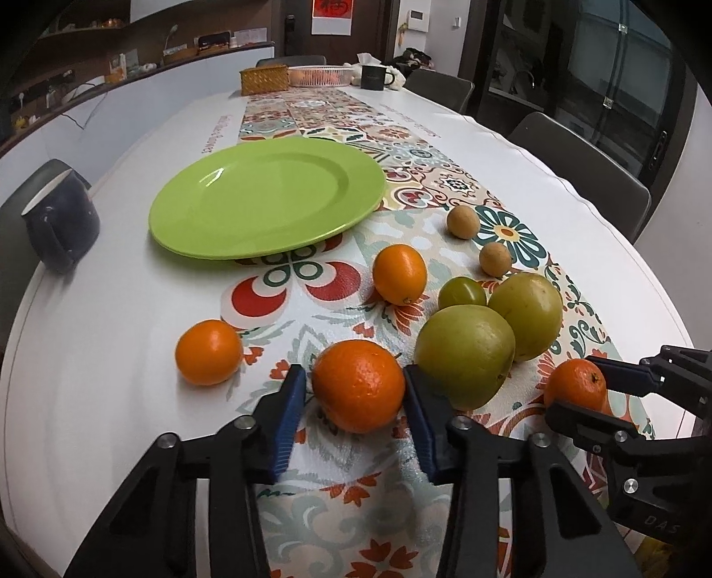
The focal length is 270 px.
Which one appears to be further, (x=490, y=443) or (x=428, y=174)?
(x=428, y=174)

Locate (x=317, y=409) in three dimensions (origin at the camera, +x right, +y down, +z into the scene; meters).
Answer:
(-0.017, 0.051, 0.123)

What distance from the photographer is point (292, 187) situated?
9.29 inches

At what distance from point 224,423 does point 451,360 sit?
0.11 m

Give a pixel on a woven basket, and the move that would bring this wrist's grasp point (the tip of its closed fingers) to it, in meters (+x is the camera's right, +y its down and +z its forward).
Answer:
(263, 82), offset (-0.287, -0.745, 0.503)

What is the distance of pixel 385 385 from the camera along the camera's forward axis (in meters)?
0.10

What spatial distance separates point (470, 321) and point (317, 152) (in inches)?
10.04

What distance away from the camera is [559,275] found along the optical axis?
0.658ft

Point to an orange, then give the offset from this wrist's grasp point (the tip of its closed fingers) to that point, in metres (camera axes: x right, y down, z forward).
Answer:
(358,386), offset (0.002, -0.004, -0.035)

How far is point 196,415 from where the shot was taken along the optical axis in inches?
4.46

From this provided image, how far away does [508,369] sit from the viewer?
10.6 cm

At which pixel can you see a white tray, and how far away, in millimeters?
(319, 74), 681 millimeters

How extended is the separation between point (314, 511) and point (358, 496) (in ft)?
0.07

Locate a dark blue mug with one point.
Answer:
[60,222]

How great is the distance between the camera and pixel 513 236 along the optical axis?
22.6 centimetres

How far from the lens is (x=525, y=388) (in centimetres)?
13.3

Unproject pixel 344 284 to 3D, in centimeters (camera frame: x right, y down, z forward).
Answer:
(-0.5, -1.1, 17.2)

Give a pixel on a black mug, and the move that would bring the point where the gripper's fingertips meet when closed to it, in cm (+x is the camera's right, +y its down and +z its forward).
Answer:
(373, 75), offset (7.0, -80.5, 56.2)

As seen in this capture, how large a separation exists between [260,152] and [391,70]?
945mm

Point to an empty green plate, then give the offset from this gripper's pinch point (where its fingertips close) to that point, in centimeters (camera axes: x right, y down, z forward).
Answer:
[268, 196], offset (-7.6, -13.0, 9.4)

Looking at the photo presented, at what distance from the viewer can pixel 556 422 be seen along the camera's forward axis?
102mm

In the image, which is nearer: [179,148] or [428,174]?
[428,174]

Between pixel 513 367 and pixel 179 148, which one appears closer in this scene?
pixel 513 367
